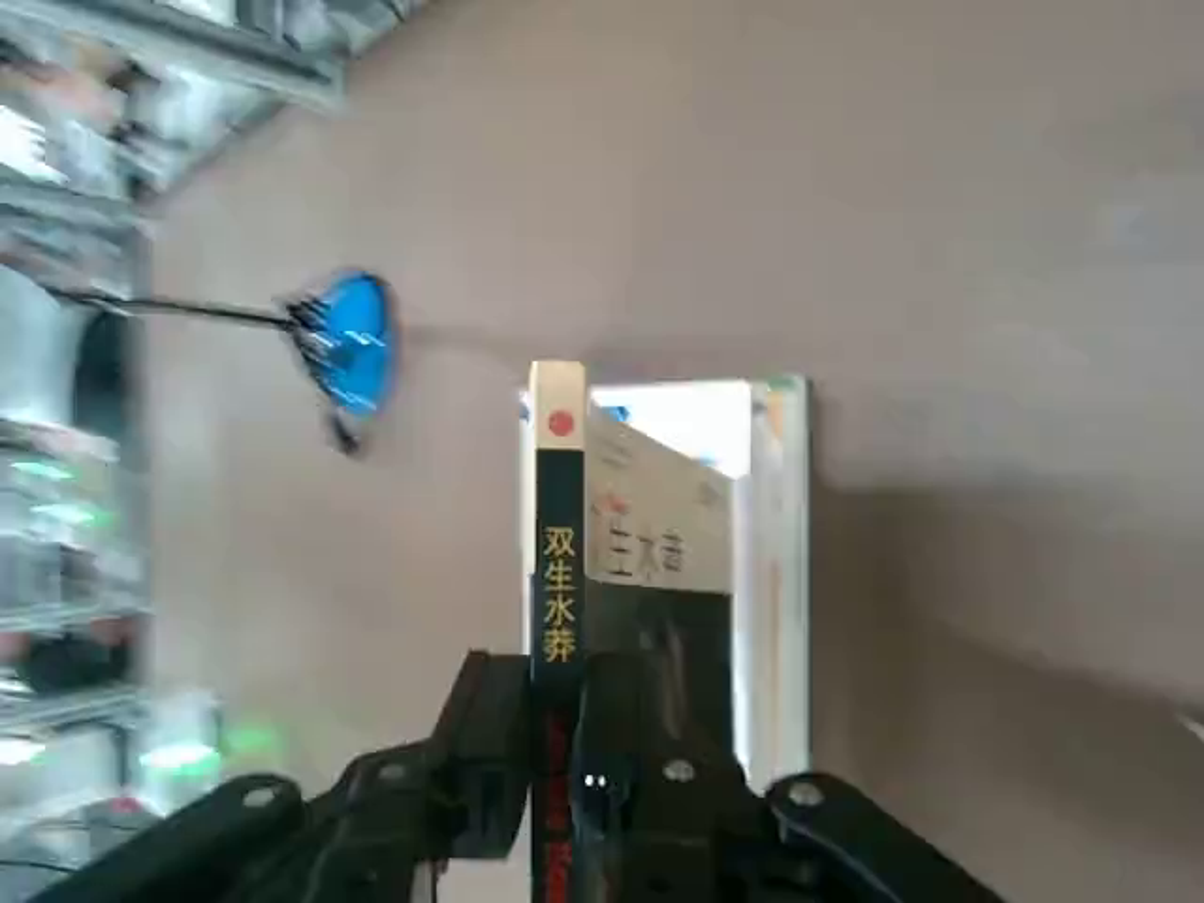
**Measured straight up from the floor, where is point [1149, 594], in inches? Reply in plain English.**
Its height is 0.0 inches.

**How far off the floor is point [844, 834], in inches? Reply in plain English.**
Its height is 8.4 inches.

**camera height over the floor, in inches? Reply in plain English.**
The camera is at 11.6 inches.

